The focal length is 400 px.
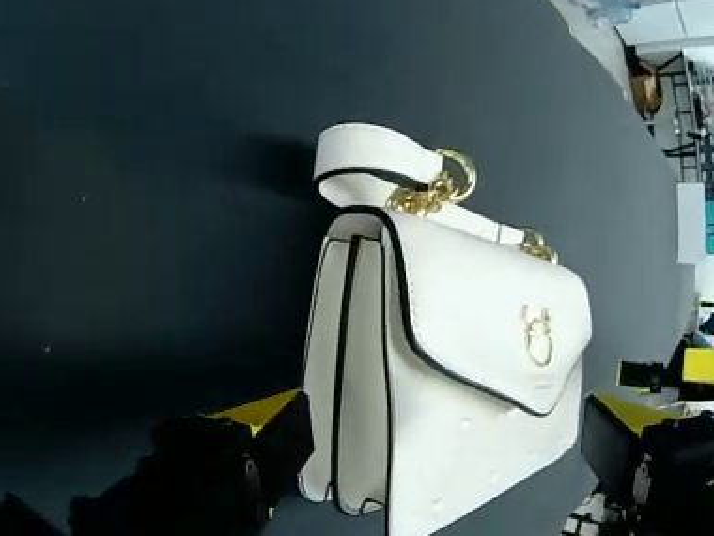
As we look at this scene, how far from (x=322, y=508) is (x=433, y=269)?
13.9 cm

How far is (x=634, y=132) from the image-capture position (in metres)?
0.585

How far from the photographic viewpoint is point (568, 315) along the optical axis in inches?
8.96

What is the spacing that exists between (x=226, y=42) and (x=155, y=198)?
7.2 centimetres

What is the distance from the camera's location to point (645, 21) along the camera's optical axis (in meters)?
2.856

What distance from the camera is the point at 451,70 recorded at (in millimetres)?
236

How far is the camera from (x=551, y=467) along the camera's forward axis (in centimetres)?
36.4

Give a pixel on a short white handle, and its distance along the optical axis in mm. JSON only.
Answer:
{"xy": [380, 155], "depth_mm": 141}

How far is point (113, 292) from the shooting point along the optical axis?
12.6 cm

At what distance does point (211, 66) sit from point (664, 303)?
3.744 feet

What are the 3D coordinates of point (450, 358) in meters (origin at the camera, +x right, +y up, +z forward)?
(0.035, -0.035, 0.147)

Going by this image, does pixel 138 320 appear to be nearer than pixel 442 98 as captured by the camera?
Yes

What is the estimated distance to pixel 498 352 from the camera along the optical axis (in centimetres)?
16.8

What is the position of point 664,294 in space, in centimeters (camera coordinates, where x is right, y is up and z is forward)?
(81.7, -7.7, 83.8)

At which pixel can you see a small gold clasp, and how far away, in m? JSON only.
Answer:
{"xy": [536, 333], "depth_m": 0.194}

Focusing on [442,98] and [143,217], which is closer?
[143,217]

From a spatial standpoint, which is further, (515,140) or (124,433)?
(515,140)

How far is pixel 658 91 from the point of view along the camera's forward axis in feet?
11.732

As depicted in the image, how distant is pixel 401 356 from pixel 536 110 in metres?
0.283
